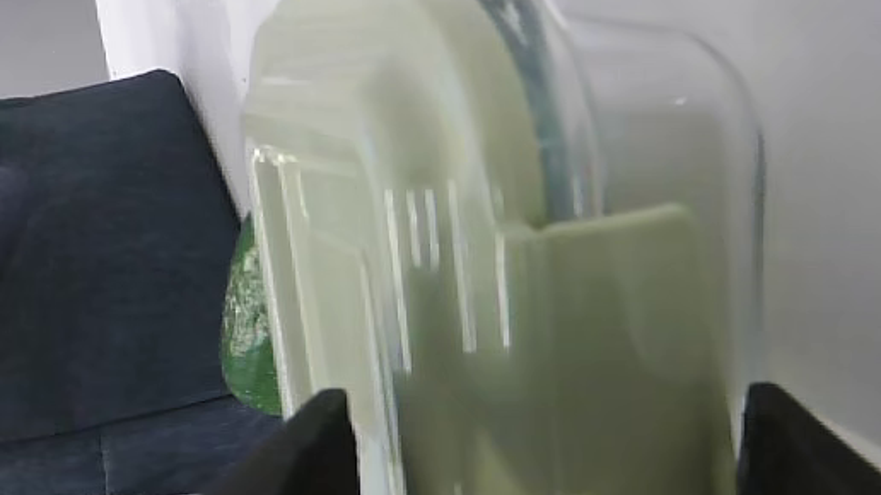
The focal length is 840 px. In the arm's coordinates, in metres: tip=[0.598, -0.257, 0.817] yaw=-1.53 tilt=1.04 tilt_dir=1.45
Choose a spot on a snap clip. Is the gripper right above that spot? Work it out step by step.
Snap clip: at (632, 403)
Spot straight below the gripper: (542, 445)
Gap right in the image ~ 0.023 m
Gap up in the image ~ 0.016 m
Image right, in the arm's axes = (cos(yaw), sin(yaw)) = (cos(-1.53), sin(-1.53)) = (0.041, -0.999)
Image up, in the arm's axes = (-sin(yaw), cos(yaw)) = (0.999, 0.041)
Move = gap right * image right + gap up * image up = 0.023 * (0.041, -0.999) + 0.016 * (0.999, 0.041) = (0.017, -0.022) m
New position = tip + move = (0.598, -0.257) + (0.017, -0.022) = (0.615, -0.279) m
Distance to move = sqrt(0.017**2 + (-0.022)**2) = 0.028 m
Lined up (within 0.02 m)? 0.028 >= 0.02, so no
